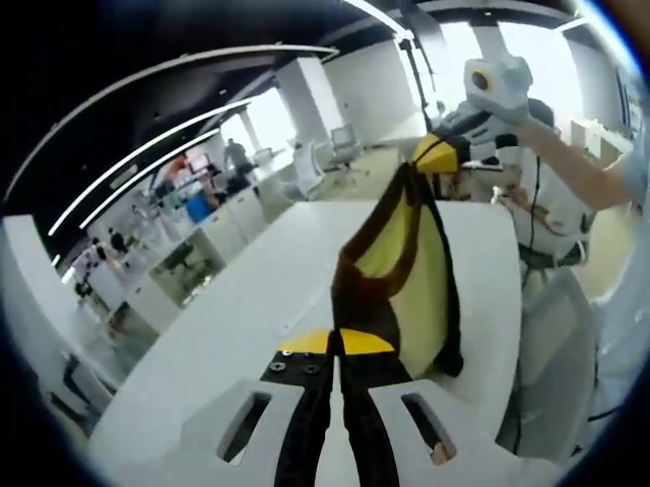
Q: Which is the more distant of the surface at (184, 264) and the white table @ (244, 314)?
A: the surface at (184, 264)
